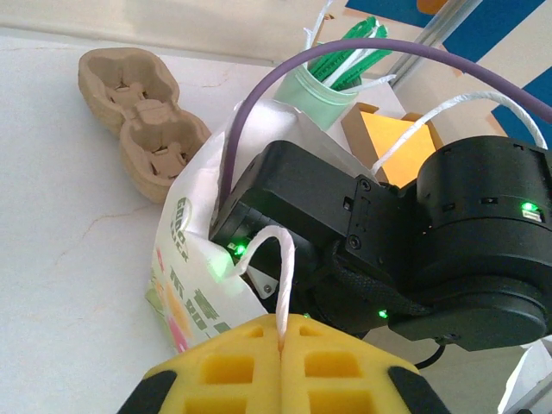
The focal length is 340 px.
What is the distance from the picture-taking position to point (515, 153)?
147mm

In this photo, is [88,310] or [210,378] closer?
[210,378]

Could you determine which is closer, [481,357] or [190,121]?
[481,357]

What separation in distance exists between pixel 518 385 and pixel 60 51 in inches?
34.82

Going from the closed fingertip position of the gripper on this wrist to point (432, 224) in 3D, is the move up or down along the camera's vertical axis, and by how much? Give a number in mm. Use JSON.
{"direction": "up", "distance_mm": 27}

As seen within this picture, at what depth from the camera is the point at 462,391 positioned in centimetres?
19.9

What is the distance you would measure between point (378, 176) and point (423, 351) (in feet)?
1.303

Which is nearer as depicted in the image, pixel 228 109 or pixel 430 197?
pixel 430 197

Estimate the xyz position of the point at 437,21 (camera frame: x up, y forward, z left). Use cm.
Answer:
(42.6, 77.5, -37.2)

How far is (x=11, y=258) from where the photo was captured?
342mm

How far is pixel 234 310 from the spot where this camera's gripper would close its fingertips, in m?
0.077

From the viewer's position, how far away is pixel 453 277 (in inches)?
5.14

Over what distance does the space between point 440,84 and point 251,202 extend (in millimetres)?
835

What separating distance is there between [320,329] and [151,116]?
15.19 inches

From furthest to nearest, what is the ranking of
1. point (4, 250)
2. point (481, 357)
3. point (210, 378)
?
point (4, 250) > point (481, 357) > point (210, 378)

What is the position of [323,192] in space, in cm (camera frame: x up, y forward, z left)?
(0.6, 16.0, -2.2)

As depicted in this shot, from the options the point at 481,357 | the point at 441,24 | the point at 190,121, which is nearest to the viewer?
the point at 481,357

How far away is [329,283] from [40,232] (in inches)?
13.21

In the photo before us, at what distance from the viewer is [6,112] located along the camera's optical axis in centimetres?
41.1

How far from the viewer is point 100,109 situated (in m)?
0.394

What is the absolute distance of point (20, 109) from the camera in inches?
16.53

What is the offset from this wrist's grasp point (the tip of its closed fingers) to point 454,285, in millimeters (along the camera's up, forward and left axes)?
(5, 36, -67)

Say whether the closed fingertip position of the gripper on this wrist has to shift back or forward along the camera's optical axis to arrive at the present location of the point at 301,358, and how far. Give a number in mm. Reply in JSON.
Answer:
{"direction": "back", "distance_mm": 25}

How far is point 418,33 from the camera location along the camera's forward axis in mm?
804

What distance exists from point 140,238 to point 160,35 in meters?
0.382

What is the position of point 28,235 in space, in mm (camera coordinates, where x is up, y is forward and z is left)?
(-30, 357, 265)

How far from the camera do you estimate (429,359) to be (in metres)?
0.226
